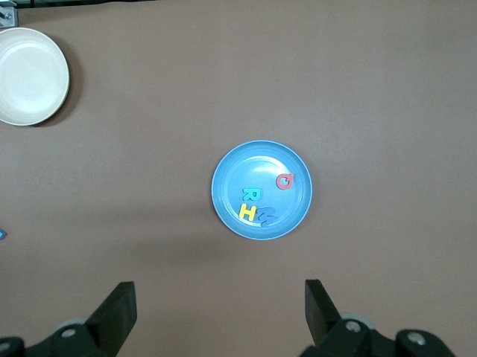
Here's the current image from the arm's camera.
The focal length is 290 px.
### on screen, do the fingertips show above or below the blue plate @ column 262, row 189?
Below.

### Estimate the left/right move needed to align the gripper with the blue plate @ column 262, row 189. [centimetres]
Right by 6.1 centimetres.

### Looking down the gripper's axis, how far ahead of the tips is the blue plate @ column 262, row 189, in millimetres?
~422 millimetres.

